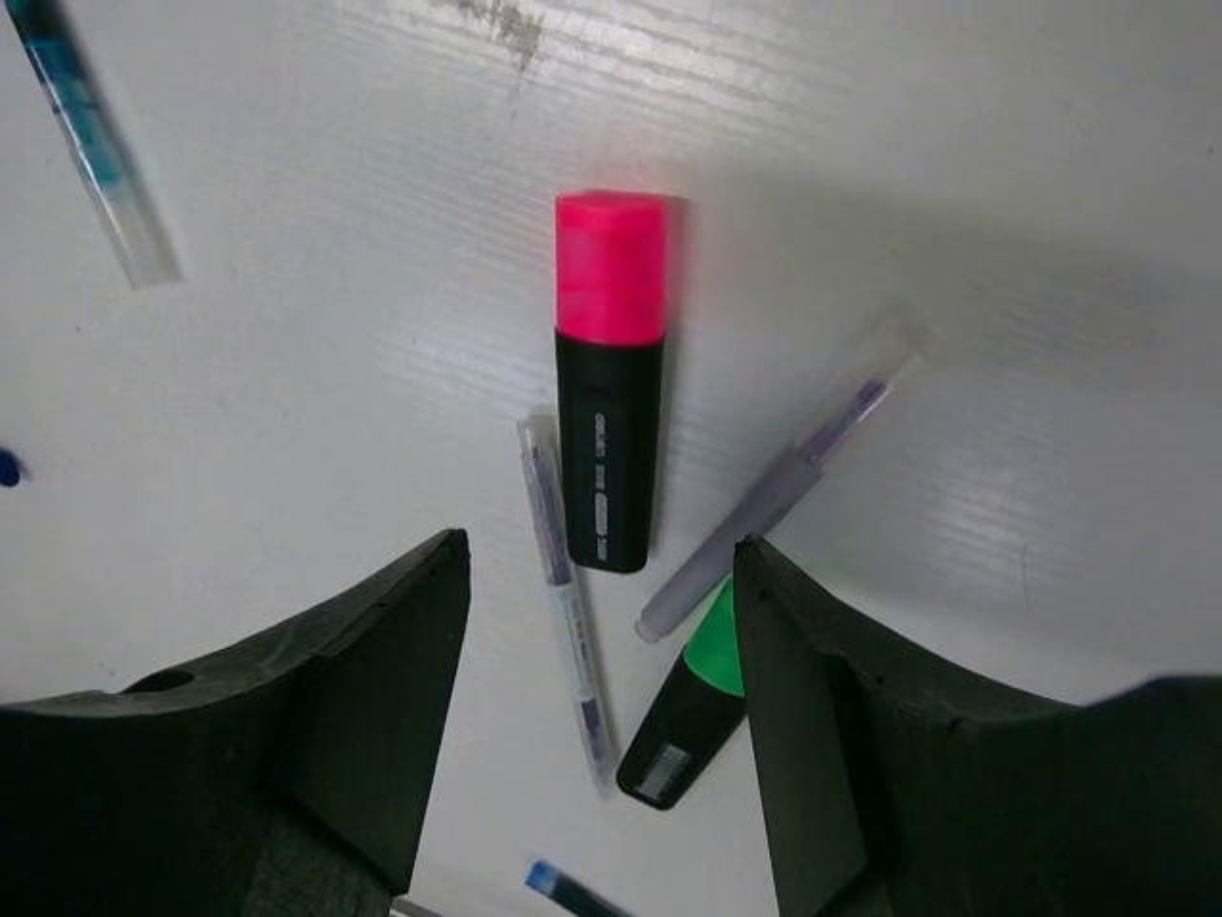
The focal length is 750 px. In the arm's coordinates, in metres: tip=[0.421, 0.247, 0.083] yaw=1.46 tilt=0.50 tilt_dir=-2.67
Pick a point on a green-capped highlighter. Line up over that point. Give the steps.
Green-capped highlighter: pixel (697, 711)
Where the gripper would land: (673, 427)
Offset right in the picture: about 0.012 m
Offset up in the picture: about -0.091 m
Picture right, in the arm's axes = (cos(yaw), sin(yaw)) = (cos(1.46), sin(1.46)) = (0.111, 0.994)
Picture up, in the arm's axes = (-sin(yaw), cos(yaw)) = (-0.994, 0.111)
Move = offset right * picture right + offset up * picture up = 0.012 * (0.111, 0.994) + (-0.091) * (-0.994, 0.111) = (0.092, 0.002) m
New position = tip + move = (0.421, 0.247) + (0.092, 0.002) = (0.513, 0.249) m
Length of the move = sqrt(0.092^2 + 0.002^2) = 0.092 m
Lined up before the move (within 0.02 m)? 0.092 >= 0.02, so no
